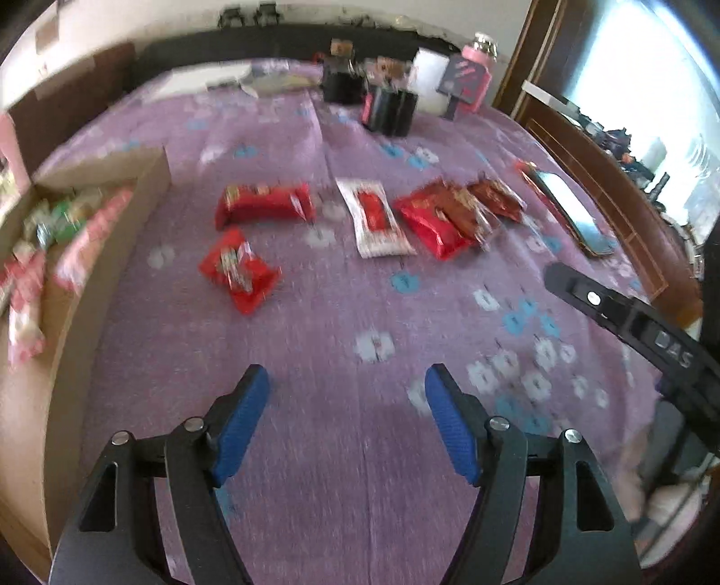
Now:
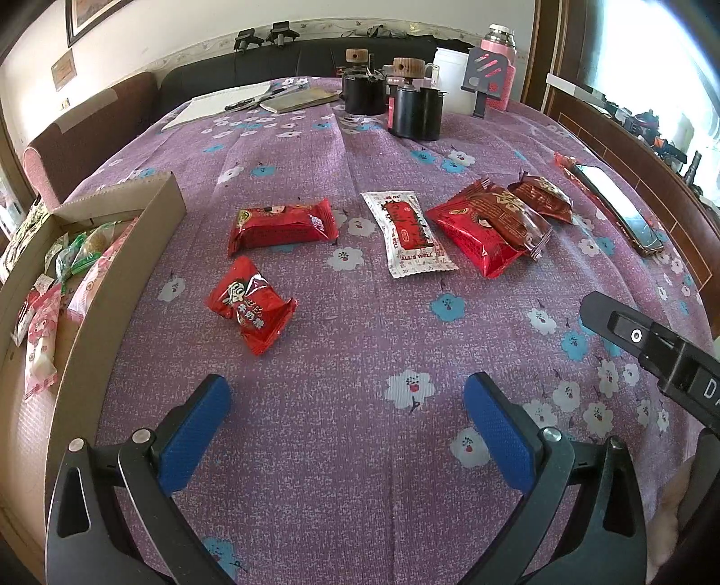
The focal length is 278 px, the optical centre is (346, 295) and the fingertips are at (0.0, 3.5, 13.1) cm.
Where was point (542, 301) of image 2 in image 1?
[487, 284]
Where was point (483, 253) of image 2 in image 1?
[438, 241]
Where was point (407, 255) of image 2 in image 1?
[373, 238]
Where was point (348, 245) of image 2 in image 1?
[323, 225]
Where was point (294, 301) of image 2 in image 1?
[279, 270]
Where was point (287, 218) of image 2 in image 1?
[270, 198]
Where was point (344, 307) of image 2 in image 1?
[319, 277]
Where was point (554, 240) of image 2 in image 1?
[503, 235]
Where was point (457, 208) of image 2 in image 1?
[418, 200]
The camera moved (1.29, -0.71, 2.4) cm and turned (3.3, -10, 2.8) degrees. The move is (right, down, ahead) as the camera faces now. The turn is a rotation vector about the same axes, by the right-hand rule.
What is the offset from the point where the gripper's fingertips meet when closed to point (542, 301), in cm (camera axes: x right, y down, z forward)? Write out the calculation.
In image 1: (487, 284)
Lens distortion: too large to triangulate
Estimated depth ≈ 13.7 cm
Right of the camera ≈ 11.7 cm
Down from the camera ≈ 0.3 cm
From the fingertips = (right, down, depth) - fingertips = (11.7, 0.3, 13.7) - (0.0, 3.5, 13.1) = (11.7, -3.2, 0.6) cm
Is that point where the fingertips would close? no
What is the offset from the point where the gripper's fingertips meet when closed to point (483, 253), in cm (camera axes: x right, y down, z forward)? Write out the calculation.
In image 1: (438, 241)
Lens distortion: small
With the camera's turn undone = (438, 241) rotated by (-3.3, 10, -2.8) degrees = (492, 248)
Disparity in x = 492 - 483 = 9 px, too small to triangulate
Estimated depth ≈ 14.0 cm
Right of the camera ≈ 7.6 cm
Down from the camera ≈ -2.3 cm
From the fingertips = (right, down, depth) - fingertips = (7.6, -2.3, 14.0) - (0.0, 3.5, 13.1) = (7.6, -5.8, 0.9) cm
Is that point where the fingertips would close? no
